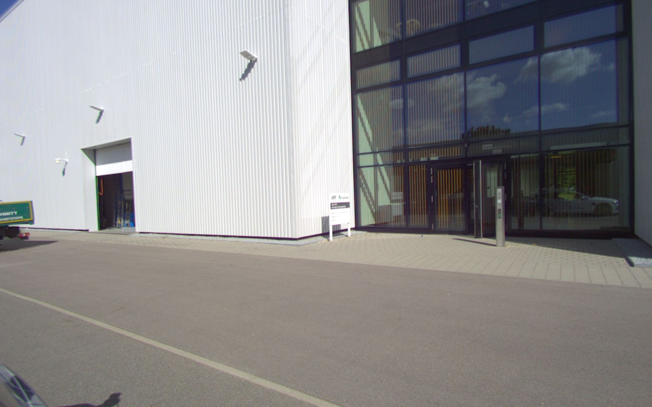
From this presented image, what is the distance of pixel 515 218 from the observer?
11616mm

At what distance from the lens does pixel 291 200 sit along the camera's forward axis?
37.8ft

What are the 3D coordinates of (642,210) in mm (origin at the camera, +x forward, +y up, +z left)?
(9623, -174, -8014)

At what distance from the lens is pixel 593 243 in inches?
379

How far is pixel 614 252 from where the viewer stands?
817 centimetres

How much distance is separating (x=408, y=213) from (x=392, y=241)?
238cm

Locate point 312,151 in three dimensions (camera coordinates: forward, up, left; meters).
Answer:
(12.24, 1.69, 0.45)

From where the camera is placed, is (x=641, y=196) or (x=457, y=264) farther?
(x=641, y=196)

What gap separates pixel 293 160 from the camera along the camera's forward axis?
1142cm

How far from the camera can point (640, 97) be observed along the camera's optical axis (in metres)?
9.53

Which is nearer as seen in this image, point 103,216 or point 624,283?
point 624,283

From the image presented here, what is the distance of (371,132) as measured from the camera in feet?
52.6

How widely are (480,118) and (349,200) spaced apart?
195 inches

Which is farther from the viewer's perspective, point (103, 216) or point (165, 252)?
point (103, 216)

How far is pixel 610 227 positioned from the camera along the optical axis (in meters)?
12.8

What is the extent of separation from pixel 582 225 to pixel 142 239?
49.9 feet

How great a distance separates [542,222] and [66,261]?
13914mm

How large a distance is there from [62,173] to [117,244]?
10.8m

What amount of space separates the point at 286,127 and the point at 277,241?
3.54 m

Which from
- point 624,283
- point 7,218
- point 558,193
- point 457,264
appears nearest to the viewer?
point 624,283

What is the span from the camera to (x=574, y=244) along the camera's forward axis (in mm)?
9466

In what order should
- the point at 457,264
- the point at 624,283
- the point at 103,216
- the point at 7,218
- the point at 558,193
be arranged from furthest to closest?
the point at 103,216, the point at 7,218, the point at 558,193, the point at 457,264, the point at 624,283

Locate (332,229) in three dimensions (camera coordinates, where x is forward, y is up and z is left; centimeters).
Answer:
(1168, -80, -19)
